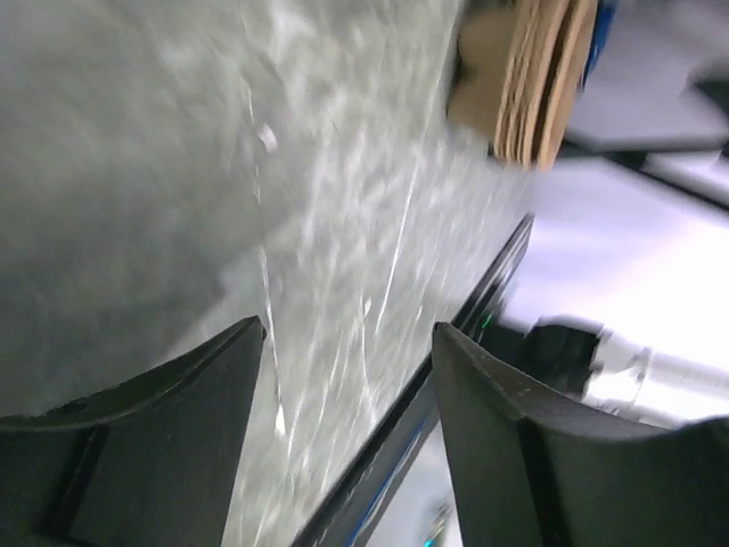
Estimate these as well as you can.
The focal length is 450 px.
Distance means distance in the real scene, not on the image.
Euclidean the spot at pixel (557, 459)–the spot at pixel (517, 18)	0.256 metres
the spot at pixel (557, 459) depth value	0.055 metres
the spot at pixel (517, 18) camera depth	0.242 metres
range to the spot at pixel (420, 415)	0.477 metres
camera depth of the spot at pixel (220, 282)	0.159 metres
